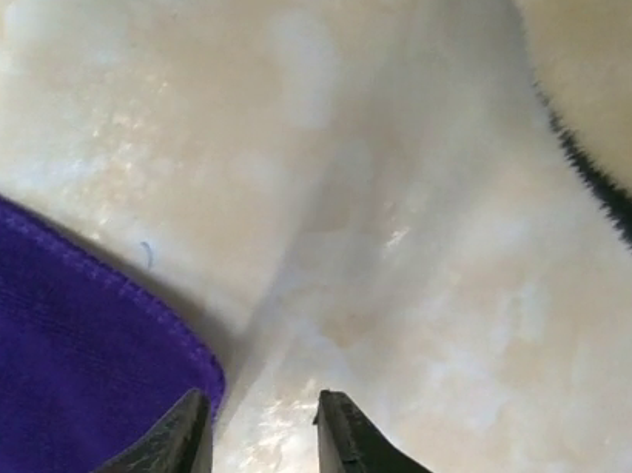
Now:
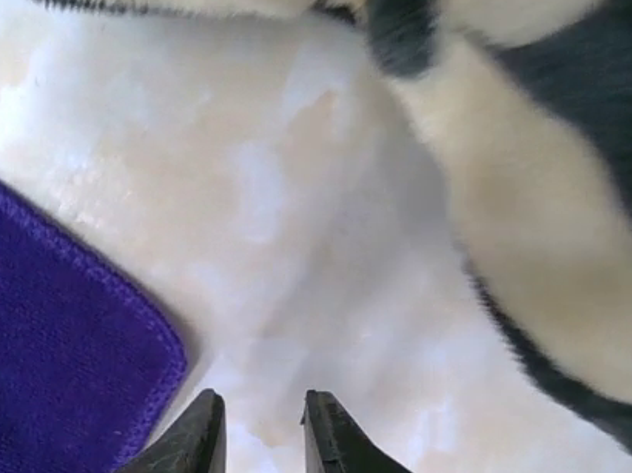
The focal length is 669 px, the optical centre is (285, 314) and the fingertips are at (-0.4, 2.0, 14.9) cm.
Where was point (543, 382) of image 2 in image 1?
out of view
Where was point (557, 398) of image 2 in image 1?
out of view
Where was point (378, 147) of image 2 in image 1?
out of view
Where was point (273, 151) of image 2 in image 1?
[317, 24]
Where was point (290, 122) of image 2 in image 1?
out of view
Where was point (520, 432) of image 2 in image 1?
[617, 309]
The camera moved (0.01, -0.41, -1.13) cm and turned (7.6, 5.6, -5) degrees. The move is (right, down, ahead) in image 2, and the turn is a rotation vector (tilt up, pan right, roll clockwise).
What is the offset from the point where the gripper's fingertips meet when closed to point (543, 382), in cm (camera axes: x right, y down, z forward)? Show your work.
In image 1: out of view, so can't triangulate
Estimated depth: about 13.0 cm
Right of the camera = (x - centre x) * depth / focal length = (543 - 285) * 13.0 / 669 = 5.0 cm
Down from the camera = (y - centre y) * depth / focal length = (382 - 314) * 13.0 / 669 = 1.3 cm
Offset = (right, down, depth) - fingertips = (5.0, 1.3, 13.0) - (-0.4, 2.0, 14.9) = (5.4, -0.7, -1.9) cm
Between the fingers? no
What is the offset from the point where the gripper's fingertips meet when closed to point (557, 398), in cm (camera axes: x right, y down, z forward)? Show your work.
In image 1: out of view, so can't triangulate
Estimated depth: about 13.1 cm
Right of the camera = (x - centre x) * depth / focal length = (557 - 285) * 13.1 / 669 = 5.3 cm
Down from the camera = (y - centre y) * depth / focal length = (398 - 314) * 13.1 / 669 = 1.6 cm
Offset = (right, down, depth) - fingertips = (5.3, 1.6, 13.1) - (-0.4, 2.0, 14.9) = (5.7, -0.4, -1.8) cm
Between the fingers? no
